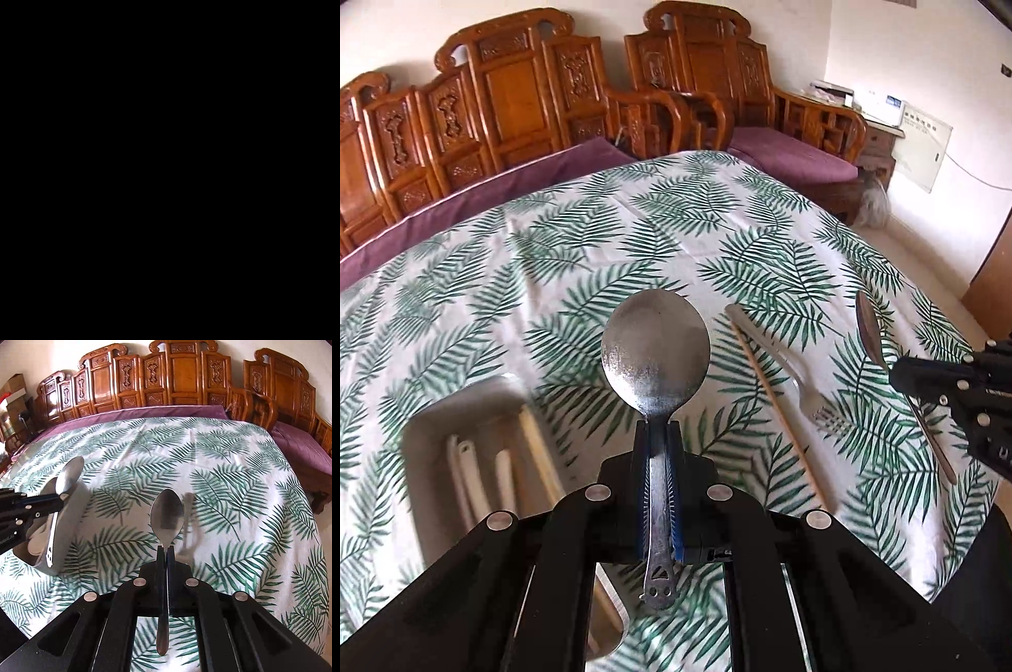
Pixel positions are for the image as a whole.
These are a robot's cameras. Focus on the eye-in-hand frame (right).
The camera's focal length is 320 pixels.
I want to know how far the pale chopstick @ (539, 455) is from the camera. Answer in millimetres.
224 millimetres, roughly.
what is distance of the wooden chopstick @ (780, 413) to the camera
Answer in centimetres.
Roughly 25.8 centimetres from the viewpoint.
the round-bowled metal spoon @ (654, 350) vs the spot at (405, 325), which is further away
The spot at (405, 325).
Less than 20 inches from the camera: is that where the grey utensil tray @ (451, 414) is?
yep
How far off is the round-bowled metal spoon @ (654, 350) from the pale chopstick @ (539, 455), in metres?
Just about 0.166 metres.
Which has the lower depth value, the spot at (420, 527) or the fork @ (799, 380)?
The spot at (420, 527).
